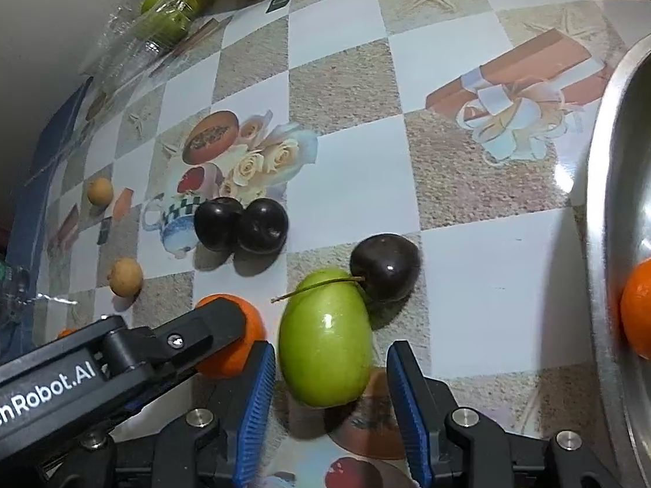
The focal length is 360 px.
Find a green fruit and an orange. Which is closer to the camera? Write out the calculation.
Green fruit: pixel (324, 338), depth ≈ 11.9 cm
Orange: pixel (223, 364), depth ≈ 14.2 cm
Depths: 11.9 < 14.2
Closer: green fruit
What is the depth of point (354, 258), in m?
0.14
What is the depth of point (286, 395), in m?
0.16
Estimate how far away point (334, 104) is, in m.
0.18
